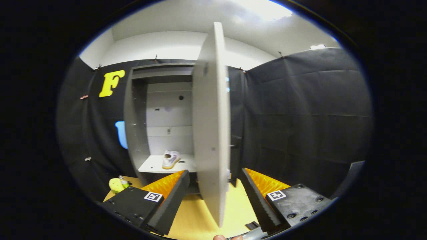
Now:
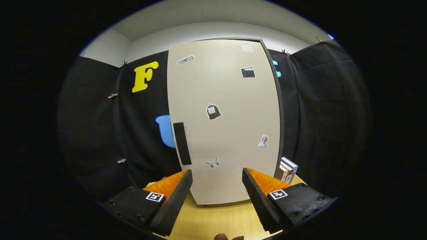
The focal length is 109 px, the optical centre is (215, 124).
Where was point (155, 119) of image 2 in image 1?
[115, 124]
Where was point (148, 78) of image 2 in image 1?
[113, 86]
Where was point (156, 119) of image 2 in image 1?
[116, 124]
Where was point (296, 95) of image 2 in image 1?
[242, 109]
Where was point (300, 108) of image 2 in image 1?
[244, 121]
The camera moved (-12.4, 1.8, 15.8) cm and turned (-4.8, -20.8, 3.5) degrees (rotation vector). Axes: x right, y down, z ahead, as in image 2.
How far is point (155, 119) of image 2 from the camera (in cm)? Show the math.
Same point in image 1: (115, 124)
Lens distortion: too large to triangulate
Depth ≈ 77.4 cm
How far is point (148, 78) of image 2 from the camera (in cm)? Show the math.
Same point in image 1: (113, 86)
Lens distortion: too large to triangulate
Depth ≈ 75.8 cm
